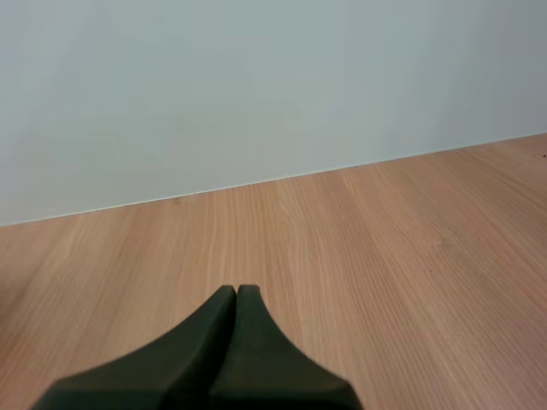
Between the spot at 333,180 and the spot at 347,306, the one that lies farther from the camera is the spot at 333,180.
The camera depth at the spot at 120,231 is 39 centimetres.
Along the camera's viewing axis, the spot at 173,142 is 40 centimetres out.
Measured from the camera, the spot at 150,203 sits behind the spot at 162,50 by 10 centimetres.
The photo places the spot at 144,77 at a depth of 35 centimetres.
